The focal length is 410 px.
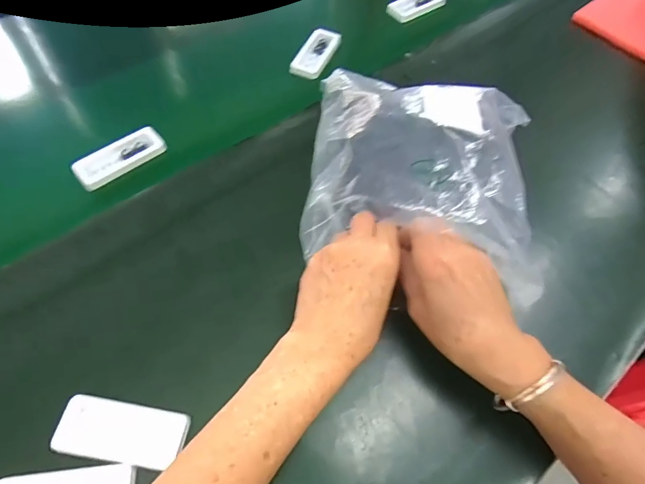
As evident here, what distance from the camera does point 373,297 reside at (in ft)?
0.945

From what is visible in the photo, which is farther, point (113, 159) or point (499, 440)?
point (113, 159)

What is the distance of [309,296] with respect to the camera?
0.302 meters

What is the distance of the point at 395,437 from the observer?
0.308m

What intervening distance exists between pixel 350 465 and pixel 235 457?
0.106 meters

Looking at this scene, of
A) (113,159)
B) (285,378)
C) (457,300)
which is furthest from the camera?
(113,159)

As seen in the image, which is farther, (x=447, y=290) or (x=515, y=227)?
(x=515, y=227)

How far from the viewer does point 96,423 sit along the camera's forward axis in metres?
0.291

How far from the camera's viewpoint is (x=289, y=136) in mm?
442

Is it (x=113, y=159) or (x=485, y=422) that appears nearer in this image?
(x=485, y=422)

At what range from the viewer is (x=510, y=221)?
1.123ft

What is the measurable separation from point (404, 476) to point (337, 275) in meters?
0.153

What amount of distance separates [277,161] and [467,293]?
0.243 metres

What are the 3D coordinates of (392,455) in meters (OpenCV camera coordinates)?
(0.051, 0.157, 0.302)

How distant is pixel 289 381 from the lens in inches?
10.03

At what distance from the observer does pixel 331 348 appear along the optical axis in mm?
271

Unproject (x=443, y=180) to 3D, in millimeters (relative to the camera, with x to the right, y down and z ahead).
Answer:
(95, -48, 323)

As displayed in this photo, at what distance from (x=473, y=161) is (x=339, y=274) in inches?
5.92

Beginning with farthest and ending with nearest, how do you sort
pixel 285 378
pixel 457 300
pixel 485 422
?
pixel 485 422 > pixel 457 300 > pixel 285 378

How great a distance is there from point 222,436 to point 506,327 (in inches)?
7.93

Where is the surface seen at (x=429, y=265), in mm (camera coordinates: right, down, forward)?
(78, 17, 299)

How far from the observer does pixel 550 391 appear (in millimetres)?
271

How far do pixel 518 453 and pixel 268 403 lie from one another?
198mm
